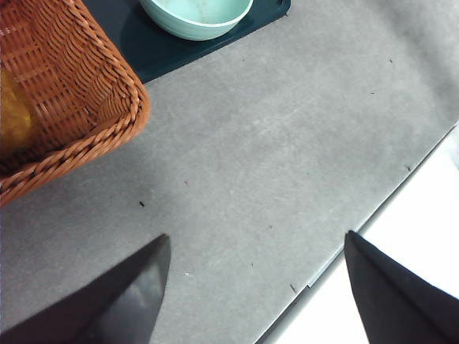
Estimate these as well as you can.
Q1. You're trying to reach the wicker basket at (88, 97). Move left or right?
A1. Left.

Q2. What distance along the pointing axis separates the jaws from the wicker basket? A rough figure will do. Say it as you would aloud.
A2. One hundred ninety-six millimetres.

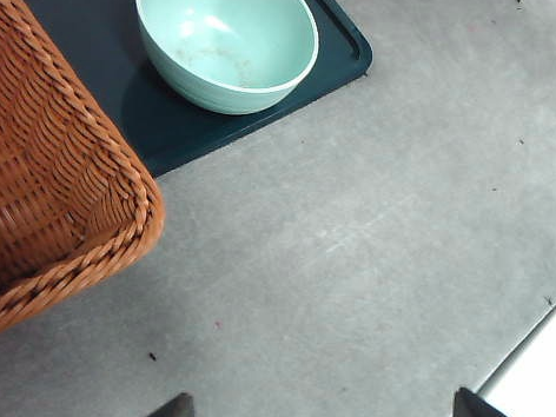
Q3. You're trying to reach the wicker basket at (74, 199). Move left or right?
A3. Left.

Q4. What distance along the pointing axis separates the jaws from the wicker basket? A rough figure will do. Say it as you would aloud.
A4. One hundred ninety-six millimetres.

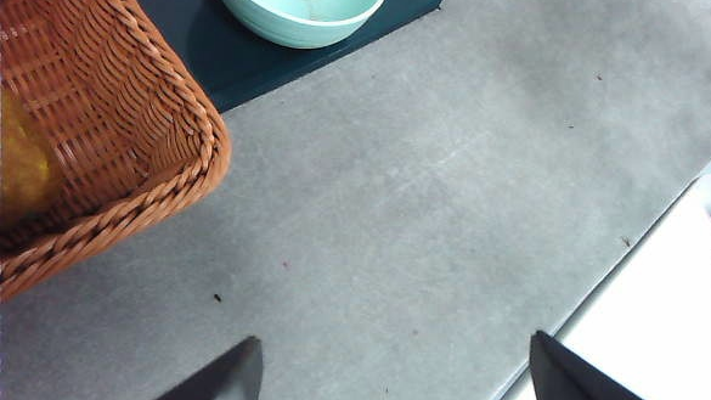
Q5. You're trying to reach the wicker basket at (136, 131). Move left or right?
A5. Left.

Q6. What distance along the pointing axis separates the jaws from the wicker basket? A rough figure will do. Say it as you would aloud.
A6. One hundred ninety-seven millimetres.

